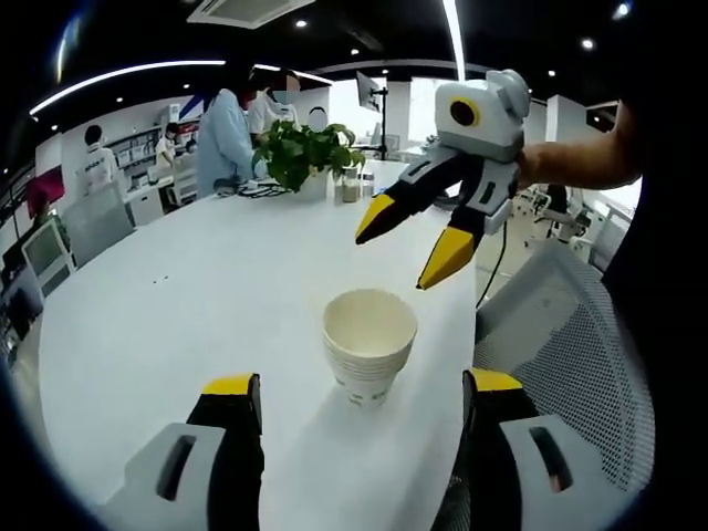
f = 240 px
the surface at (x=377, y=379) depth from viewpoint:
6.7 inches
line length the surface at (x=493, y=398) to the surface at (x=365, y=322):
5.3 inches
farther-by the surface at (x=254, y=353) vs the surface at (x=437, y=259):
4.6 inches
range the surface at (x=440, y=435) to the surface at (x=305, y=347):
7.7 inches
